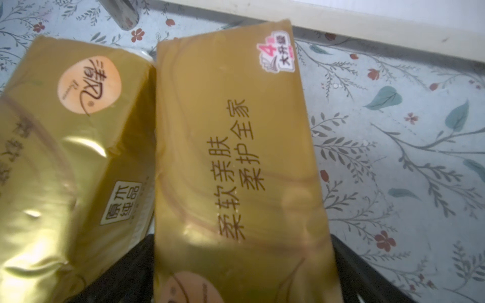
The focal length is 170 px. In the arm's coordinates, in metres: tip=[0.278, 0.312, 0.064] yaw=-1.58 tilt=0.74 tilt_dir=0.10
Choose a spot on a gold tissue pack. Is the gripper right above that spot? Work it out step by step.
Gold tissue pack: at (231, 157)
Spot straight below the gripper: (247, 230)
Gap right in the image ≈ -0.001 m
Gap up in the image ≈ 0.041 m
Image right, in the arm's axes = (cos(yaw), sin(yaw)) = (cos(-1.58), sin(-1.58)) = (-0.009, -1.000)
Image up, in the arm's axes = (-sin(yaw), cos(yaw)) = (1.000, -0.009)
Move = gap right × image right + gap up × image up = -0.001 × (-0.009, -1.000) + 0.041 × (1.000, -0.009) = (0.041, 0.001) m
Goal = tip + move = (0.278, 0.312) + (0.041, 0.001) = (0.319, 0.313) m
Length of the move = √(0.041² + 0.001²) = 0.041 m
Lined up (within 0.02 m)? 0.041 ≥ 0.02, so no
